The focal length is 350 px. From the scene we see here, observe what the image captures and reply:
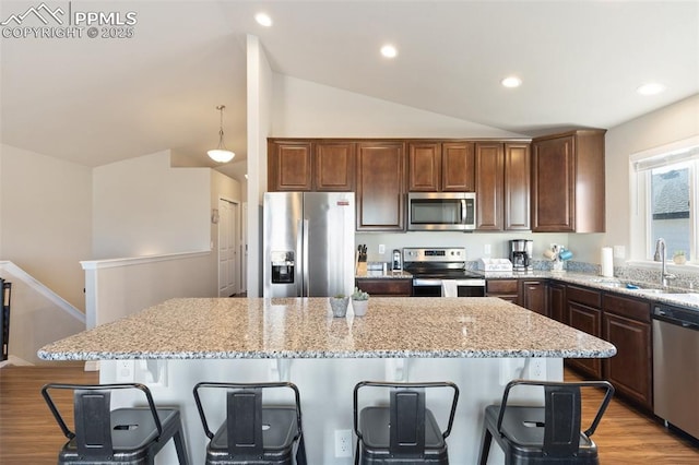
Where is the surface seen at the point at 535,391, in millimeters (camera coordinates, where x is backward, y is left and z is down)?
(-1671, -884, 755)

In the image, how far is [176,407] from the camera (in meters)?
1.63

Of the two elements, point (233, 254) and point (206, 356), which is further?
point (233, 254)

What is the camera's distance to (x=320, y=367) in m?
1.66

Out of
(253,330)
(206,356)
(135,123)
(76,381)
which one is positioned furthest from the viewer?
(135,123)

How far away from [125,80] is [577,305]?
529 centimetres

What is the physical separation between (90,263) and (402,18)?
3.67 m

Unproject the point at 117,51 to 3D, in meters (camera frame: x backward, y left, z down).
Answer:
(-3.50, 2.31, -1.80)

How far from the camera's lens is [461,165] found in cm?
392

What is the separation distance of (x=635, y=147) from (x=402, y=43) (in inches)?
93.4

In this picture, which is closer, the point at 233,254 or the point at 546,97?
the point at 546,97

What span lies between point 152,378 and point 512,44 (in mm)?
3125

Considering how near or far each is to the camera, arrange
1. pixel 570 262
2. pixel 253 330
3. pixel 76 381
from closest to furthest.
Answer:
1. pixel 253 330
2. pixel 76 381
3. pixel 570 262

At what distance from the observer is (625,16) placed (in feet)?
6.95

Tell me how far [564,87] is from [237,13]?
2.94 m

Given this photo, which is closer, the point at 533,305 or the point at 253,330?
the point at 253,330

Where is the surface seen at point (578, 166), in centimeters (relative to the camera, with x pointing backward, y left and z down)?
(-359, -234, -67)

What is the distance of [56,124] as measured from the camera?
4637 mm

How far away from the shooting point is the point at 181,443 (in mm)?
1446

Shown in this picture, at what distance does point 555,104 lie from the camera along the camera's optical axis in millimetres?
3314

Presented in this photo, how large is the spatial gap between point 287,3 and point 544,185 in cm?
308

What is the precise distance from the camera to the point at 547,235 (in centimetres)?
423

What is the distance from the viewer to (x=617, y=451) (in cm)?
214
